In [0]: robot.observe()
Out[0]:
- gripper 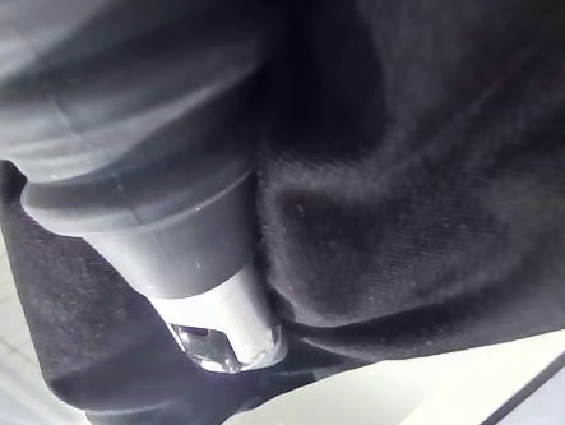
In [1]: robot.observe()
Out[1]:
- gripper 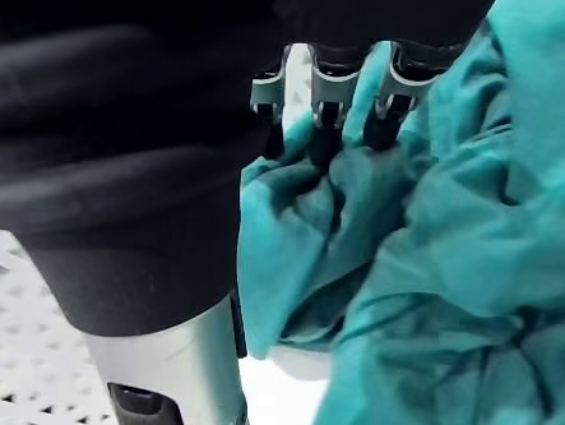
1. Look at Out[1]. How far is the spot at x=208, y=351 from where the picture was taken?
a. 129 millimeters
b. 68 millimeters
b.
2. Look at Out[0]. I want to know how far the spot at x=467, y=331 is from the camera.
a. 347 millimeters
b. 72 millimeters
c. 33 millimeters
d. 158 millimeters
b.
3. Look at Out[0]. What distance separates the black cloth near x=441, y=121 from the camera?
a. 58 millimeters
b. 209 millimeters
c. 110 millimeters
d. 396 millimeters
a.
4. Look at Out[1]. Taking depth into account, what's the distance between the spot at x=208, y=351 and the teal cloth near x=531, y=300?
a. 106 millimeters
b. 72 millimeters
a.
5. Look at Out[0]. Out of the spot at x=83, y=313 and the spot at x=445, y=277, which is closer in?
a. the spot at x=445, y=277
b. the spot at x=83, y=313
a.
